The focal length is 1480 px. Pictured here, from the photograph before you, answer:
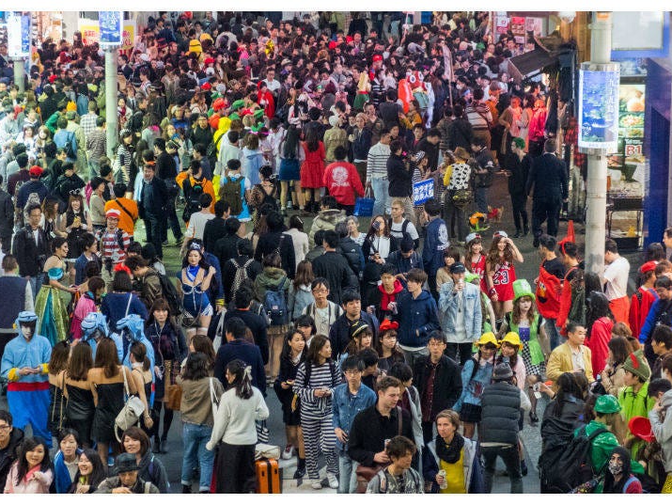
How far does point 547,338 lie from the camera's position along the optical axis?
571 inches

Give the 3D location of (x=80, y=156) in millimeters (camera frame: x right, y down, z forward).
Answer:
(-4040, -1508, 23405)

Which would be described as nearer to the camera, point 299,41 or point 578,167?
point 578,167

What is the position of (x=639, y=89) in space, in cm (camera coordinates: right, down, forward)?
(411, -219, 2000)

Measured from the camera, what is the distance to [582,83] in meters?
14.2

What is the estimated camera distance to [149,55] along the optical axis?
37267 mm

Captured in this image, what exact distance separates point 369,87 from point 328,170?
977cm

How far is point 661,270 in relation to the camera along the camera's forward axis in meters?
14.3

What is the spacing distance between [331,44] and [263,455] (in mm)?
26354

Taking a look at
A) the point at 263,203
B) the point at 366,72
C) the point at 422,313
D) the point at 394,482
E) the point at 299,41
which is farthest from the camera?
the point at 299,41

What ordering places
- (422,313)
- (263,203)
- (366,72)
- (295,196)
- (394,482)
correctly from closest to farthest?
(394,482)
(422,313)
(263,203)
(295,196)
(366,72)

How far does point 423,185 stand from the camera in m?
18.7

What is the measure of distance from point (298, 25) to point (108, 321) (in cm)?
2763

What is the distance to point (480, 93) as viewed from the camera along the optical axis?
25163 millimetres

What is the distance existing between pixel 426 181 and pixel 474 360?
21.9 ft

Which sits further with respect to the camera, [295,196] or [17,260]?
[295,196]

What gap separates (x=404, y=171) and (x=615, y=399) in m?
8.54

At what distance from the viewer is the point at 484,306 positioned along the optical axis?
14.5m

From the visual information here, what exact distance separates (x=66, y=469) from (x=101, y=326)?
1968 mm

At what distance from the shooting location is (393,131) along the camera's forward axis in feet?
65.2

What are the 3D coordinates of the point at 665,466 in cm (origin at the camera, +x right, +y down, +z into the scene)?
(247, 161, 1107)

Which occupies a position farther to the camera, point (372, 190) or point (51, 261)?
point (372, 190)

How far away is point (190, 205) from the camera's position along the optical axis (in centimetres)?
1918
